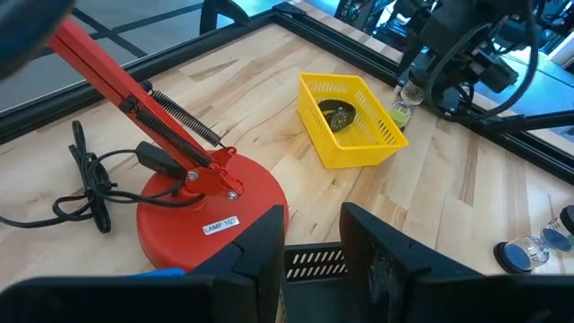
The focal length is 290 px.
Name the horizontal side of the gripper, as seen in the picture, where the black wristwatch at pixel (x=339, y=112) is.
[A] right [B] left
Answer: A
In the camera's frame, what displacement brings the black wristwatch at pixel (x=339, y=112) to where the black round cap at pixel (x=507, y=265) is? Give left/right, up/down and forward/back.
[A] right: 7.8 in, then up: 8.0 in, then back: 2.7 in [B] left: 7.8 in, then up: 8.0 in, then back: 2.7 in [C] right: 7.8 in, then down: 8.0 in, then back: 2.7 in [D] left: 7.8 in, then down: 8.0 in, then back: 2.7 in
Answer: C
